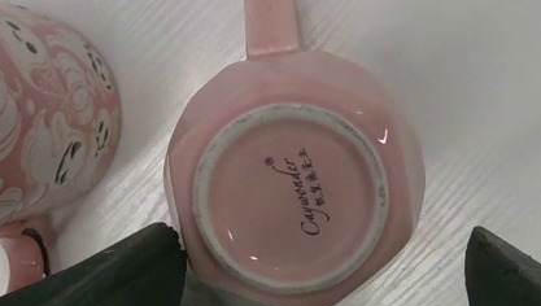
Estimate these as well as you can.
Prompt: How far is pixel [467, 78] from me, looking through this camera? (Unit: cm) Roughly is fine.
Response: 24 cm

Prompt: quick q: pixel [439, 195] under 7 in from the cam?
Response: no

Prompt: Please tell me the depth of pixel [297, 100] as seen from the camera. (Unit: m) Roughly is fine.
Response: 0.13 m

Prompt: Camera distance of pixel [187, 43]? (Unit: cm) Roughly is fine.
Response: 25 cm

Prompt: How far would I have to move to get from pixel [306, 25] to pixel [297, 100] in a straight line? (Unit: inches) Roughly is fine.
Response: 5 in

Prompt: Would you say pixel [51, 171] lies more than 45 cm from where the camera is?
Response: no

